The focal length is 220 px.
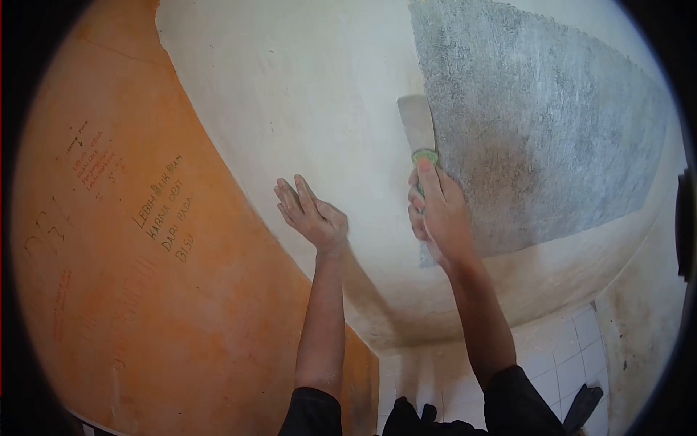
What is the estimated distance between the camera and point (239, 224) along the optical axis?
1.129 feet

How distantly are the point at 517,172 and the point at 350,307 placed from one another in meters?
0.637

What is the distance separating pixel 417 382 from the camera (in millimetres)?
1174

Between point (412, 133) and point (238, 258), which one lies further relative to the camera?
point (238, 258)

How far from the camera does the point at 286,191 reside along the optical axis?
36.0cm

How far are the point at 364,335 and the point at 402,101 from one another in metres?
1.001

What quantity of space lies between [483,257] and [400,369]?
4.068 feet

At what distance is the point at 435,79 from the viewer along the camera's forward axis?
0.756 ft

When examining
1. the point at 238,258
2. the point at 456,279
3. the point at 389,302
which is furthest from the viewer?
the point at 389,302

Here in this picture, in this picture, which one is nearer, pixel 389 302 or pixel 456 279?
pixel 456 279

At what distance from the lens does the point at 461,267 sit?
0.227 meters

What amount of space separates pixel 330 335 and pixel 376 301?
386 millimetres

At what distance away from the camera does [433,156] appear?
25.4 centimetres

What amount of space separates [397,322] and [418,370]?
28.93 inches

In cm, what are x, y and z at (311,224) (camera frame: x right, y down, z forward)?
(-7.0, -0.1, 38.1)

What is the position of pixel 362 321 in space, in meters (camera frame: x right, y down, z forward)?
(0.038, 0.381, 0.830)

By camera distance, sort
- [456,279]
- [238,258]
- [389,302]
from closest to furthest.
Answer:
[456,279] < [238,258] < [389,302]

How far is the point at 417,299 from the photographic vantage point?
2.260 feet

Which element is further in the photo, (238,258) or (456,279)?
(238,258)

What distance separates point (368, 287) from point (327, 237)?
0.288m

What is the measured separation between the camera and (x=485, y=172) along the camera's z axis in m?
0.327

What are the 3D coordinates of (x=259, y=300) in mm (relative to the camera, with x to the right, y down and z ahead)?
(-173, 139, 373)

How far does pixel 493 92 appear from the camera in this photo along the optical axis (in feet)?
0.746
